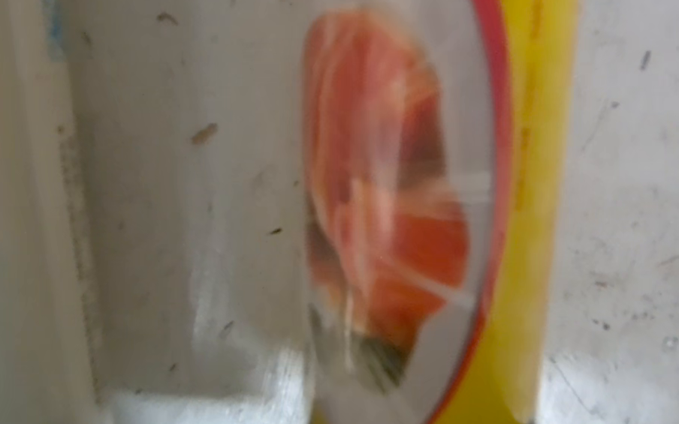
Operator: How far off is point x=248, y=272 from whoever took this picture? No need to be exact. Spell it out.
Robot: eleven centimetres
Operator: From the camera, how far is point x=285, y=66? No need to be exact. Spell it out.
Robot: nine centimetres
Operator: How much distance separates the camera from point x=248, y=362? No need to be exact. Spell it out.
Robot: eleven centimetres
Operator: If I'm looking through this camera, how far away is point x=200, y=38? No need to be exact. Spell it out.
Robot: nine centimetres
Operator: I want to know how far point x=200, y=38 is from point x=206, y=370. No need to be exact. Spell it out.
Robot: six centimetres
